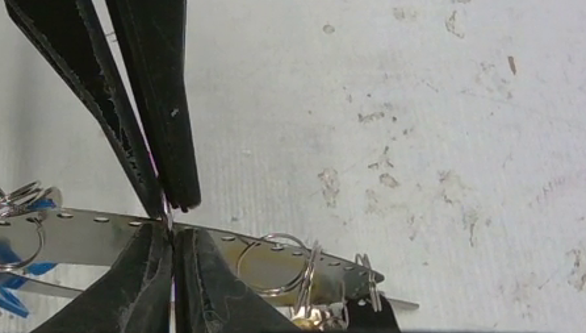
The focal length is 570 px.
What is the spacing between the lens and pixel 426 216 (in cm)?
31.8

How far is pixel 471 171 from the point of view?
13.12 inches

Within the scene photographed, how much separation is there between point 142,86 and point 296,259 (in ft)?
0.271

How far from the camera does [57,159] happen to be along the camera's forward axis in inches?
11.39

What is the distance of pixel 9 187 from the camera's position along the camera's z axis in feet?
0.914

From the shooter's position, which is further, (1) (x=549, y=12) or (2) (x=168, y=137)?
(1) (x=549, y=12)

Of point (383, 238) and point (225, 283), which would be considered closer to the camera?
point (225, 283)

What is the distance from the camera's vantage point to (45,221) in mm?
139

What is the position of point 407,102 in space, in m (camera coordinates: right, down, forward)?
(0.063, -0.037, 0.343)

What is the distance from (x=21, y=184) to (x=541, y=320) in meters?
0.272

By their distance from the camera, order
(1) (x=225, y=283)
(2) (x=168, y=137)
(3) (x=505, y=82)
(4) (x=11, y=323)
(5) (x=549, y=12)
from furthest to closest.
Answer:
(5) (x=549, y=12) > (3) (x=505, y=82) > (4) (x=11, y=323) > (2) (x=168, y=137) > (1) (x=225, y=283)

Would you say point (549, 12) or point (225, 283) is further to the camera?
point (549, 12)

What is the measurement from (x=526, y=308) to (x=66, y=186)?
0.241m

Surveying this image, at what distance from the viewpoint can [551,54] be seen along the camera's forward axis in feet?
1.232

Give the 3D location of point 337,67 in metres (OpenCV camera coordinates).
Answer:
(0.024, -0.057, 0.344)

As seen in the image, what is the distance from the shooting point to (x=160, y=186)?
0.142 metres

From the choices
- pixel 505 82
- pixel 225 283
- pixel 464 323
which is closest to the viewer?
pixel 225 283

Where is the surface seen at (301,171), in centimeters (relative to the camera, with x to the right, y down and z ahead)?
(0.3, 0.3, 31.4)

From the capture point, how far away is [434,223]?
1.040ft

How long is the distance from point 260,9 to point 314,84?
59 mm

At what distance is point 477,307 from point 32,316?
0.220 m

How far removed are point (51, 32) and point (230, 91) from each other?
21.6cm

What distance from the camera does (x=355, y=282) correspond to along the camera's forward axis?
216 mm
